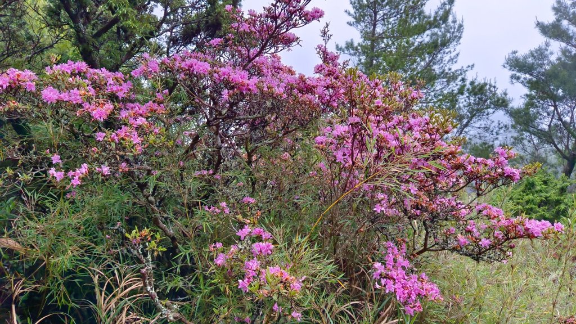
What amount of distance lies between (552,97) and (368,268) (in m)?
15.8

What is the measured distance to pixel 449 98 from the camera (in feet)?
44.3

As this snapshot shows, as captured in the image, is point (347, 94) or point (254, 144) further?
point (254, 144)

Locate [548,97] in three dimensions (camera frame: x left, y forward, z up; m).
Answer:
(-11.26, 13.23, 2.81)

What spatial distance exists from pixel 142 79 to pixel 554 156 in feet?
64.4

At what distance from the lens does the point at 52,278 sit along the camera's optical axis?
1717mm

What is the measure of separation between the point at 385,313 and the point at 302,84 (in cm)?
168

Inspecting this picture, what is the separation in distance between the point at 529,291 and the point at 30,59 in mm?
5897

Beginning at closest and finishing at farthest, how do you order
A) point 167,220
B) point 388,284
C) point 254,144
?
1. point 388,284
2. point 167,220
3. point 254,144

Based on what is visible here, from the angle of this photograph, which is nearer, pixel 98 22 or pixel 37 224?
pixel 37 224

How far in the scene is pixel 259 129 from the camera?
2.50m

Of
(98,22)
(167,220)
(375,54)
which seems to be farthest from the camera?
(375,54)

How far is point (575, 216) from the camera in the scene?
1908mm

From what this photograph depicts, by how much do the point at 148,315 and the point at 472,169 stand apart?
2.06 m

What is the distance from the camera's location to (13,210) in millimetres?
1951

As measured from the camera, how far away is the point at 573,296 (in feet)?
9.23

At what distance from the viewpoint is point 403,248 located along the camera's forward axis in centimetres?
200

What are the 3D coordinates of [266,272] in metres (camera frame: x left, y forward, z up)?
(0.08, 1.22, -0.44)

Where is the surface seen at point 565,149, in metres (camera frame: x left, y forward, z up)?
(-12.00, 13.23, 0.52)

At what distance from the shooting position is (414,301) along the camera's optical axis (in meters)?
1.78

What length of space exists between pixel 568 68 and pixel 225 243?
16874 millimetres

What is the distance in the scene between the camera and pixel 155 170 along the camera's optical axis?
6.04 ft
